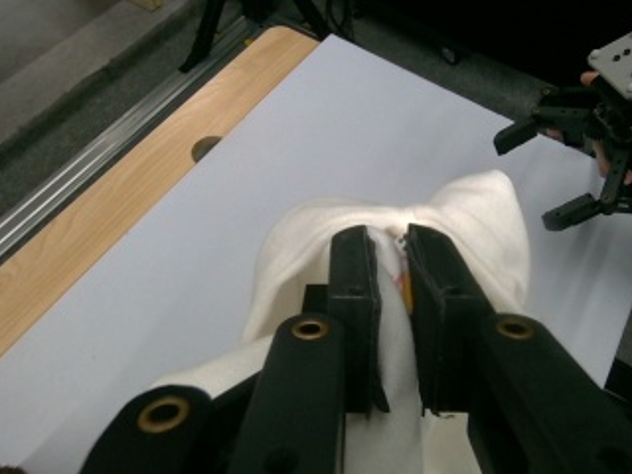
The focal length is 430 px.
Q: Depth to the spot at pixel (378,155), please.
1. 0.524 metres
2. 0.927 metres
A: 1. 0.524 metres
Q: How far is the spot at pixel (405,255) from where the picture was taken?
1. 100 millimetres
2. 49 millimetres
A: 1. 100 millimetres
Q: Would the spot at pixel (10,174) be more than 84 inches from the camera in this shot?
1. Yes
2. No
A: 2. No
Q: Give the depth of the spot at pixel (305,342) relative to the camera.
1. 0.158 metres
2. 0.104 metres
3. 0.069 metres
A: 3. 0.069 metres
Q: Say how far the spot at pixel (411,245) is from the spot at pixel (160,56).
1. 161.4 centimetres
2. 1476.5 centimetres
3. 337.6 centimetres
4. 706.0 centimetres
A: 1. 161.4 centimetres
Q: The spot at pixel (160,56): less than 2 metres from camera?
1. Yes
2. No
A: 1. Yes
